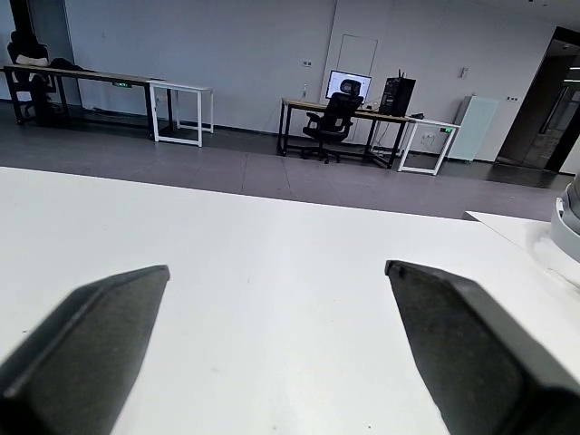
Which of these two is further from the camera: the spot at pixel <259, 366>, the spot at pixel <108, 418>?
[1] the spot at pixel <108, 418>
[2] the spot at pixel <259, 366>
2
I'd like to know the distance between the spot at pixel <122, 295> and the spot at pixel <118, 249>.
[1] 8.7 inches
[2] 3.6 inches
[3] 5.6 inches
1
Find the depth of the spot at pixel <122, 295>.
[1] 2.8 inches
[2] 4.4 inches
1
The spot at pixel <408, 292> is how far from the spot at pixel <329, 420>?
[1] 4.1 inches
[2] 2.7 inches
1
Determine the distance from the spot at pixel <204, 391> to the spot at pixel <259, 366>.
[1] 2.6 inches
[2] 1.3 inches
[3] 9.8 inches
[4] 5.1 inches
2
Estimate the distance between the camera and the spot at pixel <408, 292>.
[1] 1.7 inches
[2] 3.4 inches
2
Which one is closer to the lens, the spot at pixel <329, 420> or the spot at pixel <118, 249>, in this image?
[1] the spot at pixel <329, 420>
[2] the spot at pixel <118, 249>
1
